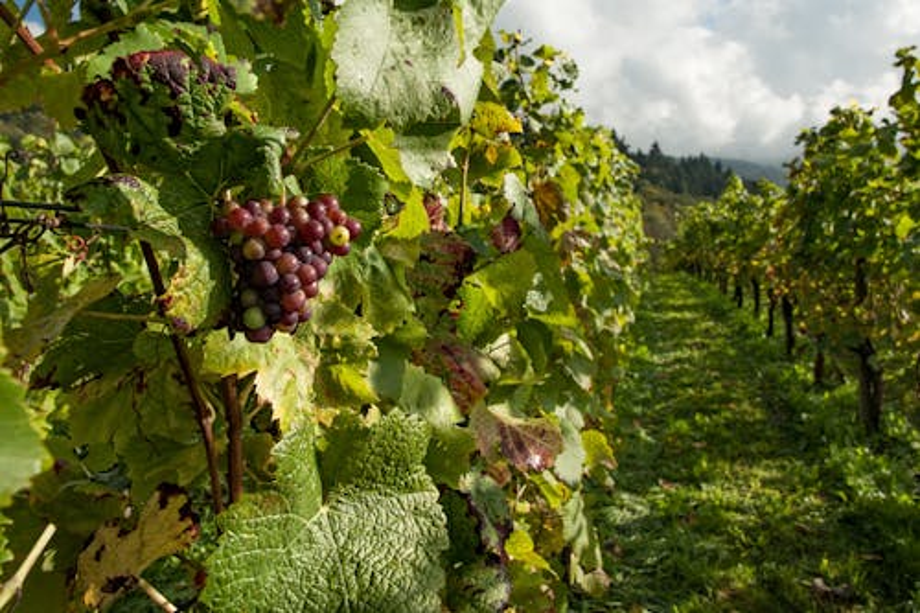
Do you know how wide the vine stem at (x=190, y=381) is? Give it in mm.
Close to 8 millimetres.
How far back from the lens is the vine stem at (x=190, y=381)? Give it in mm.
Maybe 665 millimetres.
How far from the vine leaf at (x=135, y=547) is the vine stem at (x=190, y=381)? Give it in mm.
About 121 millimetres apart.
